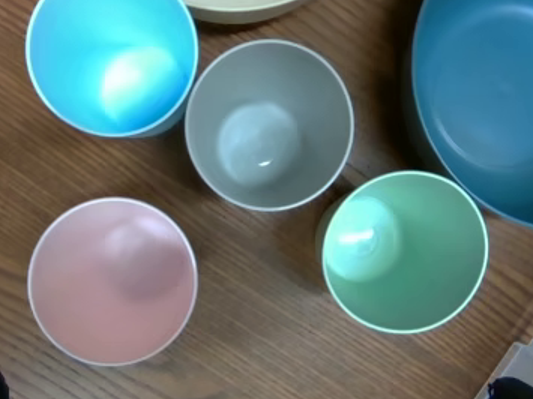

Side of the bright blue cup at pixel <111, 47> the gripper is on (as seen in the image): right
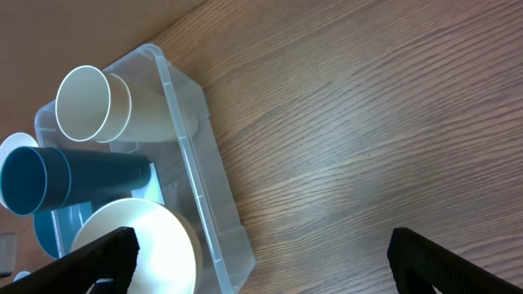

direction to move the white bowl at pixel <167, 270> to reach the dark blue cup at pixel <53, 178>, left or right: left
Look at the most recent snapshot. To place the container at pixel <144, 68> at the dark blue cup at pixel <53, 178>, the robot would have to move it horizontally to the left in the image.
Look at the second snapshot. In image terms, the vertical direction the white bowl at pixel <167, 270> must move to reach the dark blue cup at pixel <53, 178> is up.
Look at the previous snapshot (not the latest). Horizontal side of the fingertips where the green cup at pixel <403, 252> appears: right
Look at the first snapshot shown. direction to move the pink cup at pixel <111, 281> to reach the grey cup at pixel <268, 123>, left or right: right
